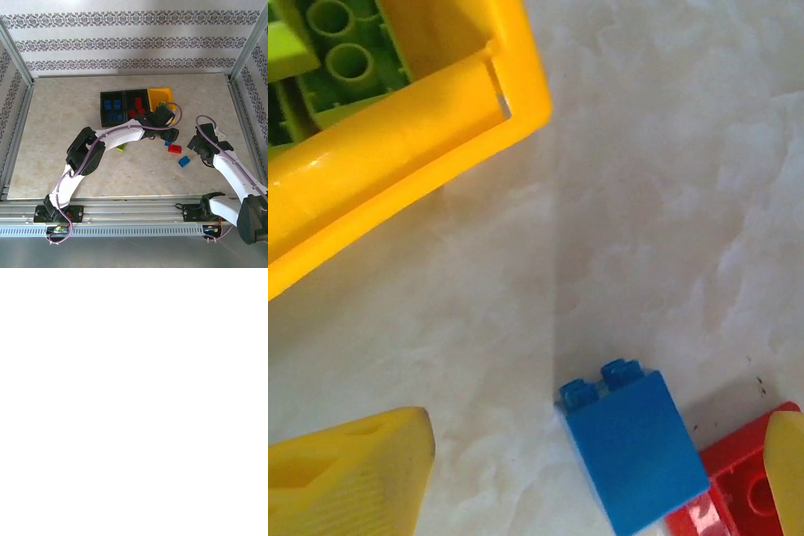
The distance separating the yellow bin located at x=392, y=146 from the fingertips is 9.2 centimetres.
